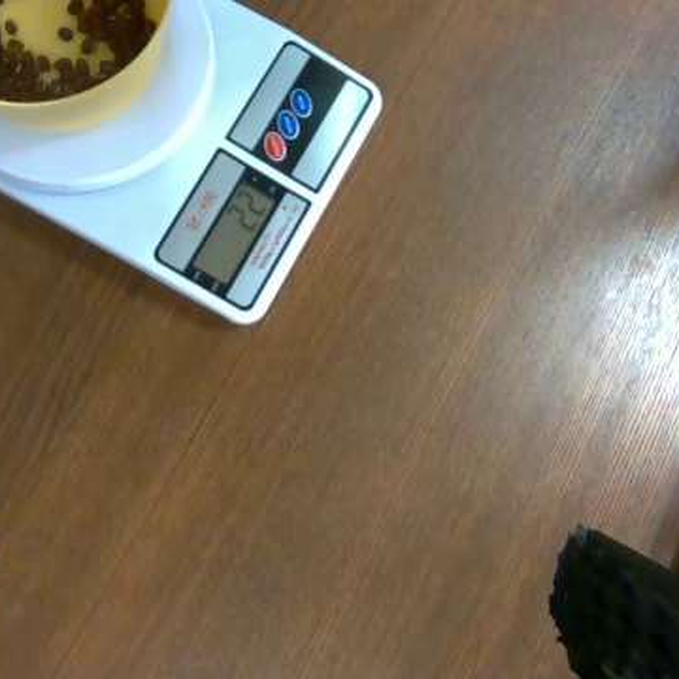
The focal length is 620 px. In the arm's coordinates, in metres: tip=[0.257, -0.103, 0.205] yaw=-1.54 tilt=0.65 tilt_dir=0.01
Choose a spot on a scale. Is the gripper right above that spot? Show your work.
Scale: pixel (195, 185)
Going straight down, the gripper lands at: (271, 490)
Gap right in the image ≈ -0.041 m
Gap up in the image ≈ 0.151 m
Image right, in the arm's axes = (cos(yaw), sin(yaw)) = (cos(-1.54), sin(-1.54)) = (0.031, -1.000)
Image up, in the arm's axes = (-sin(yaw), cos(yaw)) = (1.000, 0.031)
Move = gap right * image right + gap up * image up = -0.041 * (0.031, -1.000) + 0.151 * (1.000, 0.031) = (0.150, 0.046) m
Goal = tip + move = (0.257, -0.103) + (0.150, 0.046) = (0.407, -0.057) m
Length of the move = sqrt(0.150^2 + 0.046^2) = 0.157 m
Lined up (within 0.02 m)? 0.157 >= 0.02, so no
